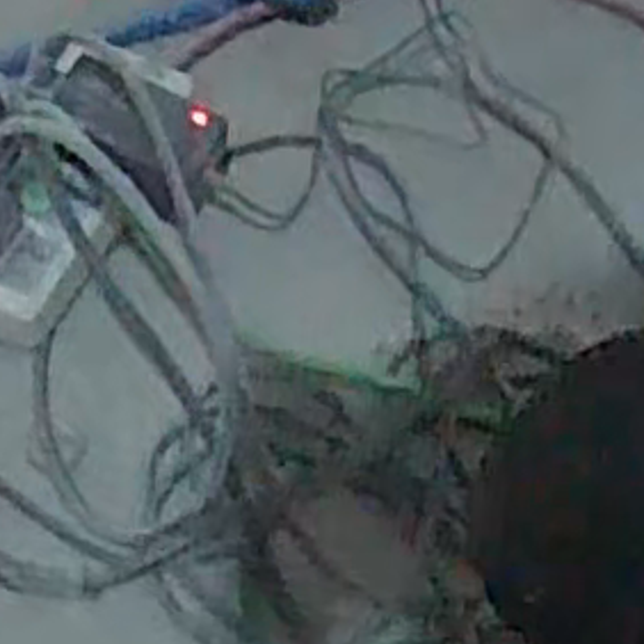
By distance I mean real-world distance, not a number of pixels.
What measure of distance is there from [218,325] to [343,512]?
0.364 feet

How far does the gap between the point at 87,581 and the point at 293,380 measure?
0.139m

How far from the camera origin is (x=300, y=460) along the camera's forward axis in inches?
27.57

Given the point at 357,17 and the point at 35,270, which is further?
the point at 357,17

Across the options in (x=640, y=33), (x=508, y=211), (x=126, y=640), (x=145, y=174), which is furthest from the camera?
(x=640, y=33)

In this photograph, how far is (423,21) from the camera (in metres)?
0.859

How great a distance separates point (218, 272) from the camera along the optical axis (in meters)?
0.742

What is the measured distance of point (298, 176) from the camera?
796mm

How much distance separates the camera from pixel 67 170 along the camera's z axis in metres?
0.710

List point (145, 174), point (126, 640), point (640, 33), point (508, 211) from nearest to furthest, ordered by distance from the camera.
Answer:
1. point (126, 640)
2. point (145, 174)
3. point (508, 211)
4. point (640, 33)

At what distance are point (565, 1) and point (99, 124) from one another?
0.311m

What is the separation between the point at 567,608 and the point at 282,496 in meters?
0.140

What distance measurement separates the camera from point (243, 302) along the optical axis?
0.734m

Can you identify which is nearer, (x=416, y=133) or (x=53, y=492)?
(x=53, y=492)

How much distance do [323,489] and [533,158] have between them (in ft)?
0.793

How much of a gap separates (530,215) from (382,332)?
0.118 metres

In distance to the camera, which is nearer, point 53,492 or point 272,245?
point 53,492

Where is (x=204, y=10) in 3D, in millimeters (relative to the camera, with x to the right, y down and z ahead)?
(-67, -175, 836)

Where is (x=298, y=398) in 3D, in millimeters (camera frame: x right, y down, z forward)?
(-12, 37, 712)

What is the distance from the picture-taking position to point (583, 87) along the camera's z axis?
85.4 centimetres

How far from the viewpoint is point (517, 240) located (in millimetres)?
791

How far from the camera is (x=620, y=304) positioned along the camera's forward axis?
77.1cm

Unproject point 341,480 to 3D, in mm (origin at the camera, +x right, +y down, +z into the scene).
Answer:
(9, 75, 699)
